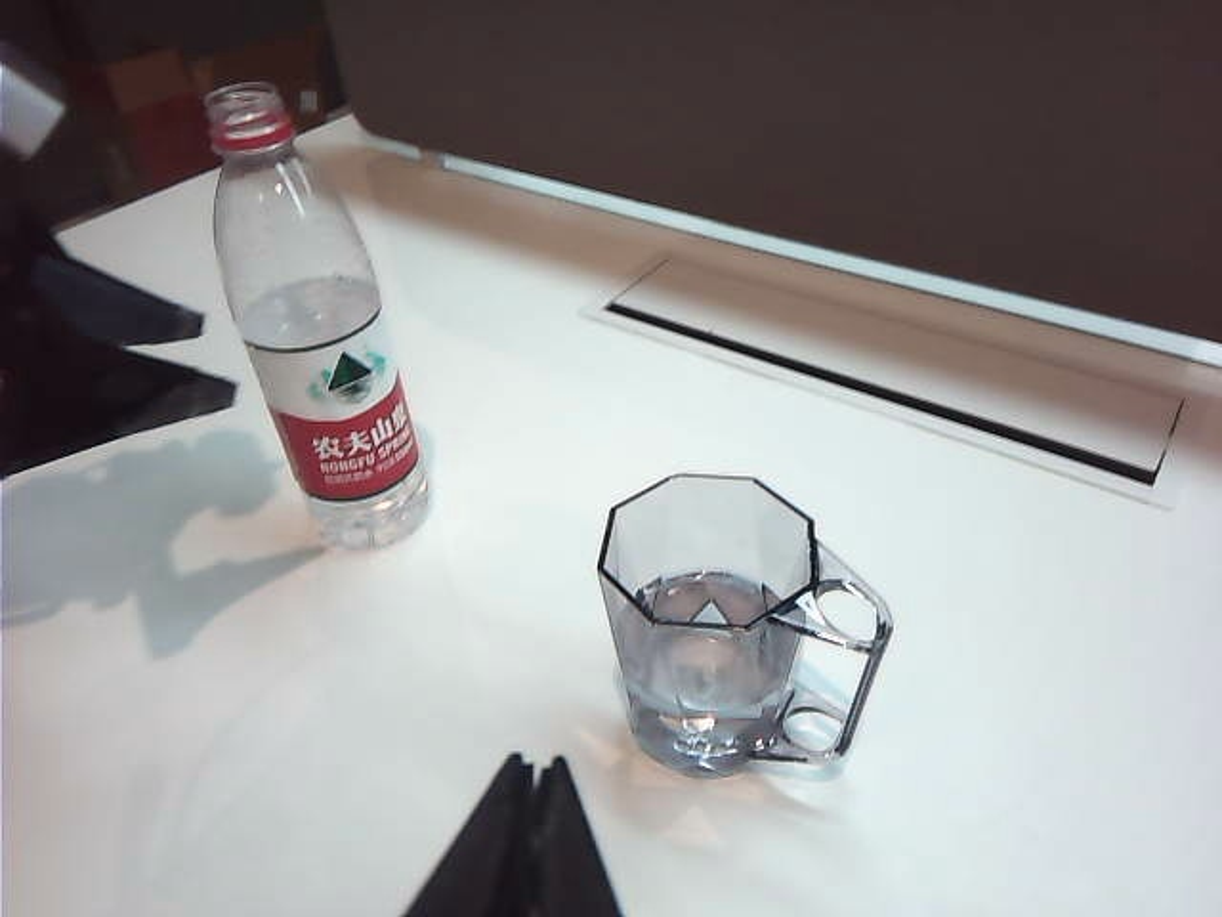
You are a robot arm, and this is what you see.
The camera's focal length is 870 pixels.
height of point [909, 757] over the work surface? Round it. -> Measured up from the work surface, point [909, 757] is at 0 inches.
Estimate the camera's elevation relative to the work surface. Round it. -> The camera is 13 inches above the work surface.
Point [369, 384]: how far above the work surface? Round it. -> Relative to the work surface, the height of point [369, 384] is 4 inches.
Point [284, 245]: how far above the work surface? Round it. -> Measured up from the work surface, point [284, 245] is at 7 inches.
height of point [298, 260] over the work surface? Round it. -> Measured up from the work surface, point [298, 260] is at 7 inches.
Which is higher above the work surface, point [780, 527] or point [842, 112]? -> The one that's higher is point [842, 112].
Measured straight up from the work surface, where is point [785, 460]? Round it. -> Relative to the work surface, the height of point [785, 460] is 0 inches.
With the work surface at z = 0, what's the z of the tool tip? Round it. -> The fingertips are 9 inches off the work surface.
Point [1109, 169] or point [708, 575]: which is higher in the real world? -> The one that's higher is point [1109, 169].
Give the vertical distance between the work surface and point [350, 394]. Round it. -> Point [350, 394] is 4 inches above the work surface.
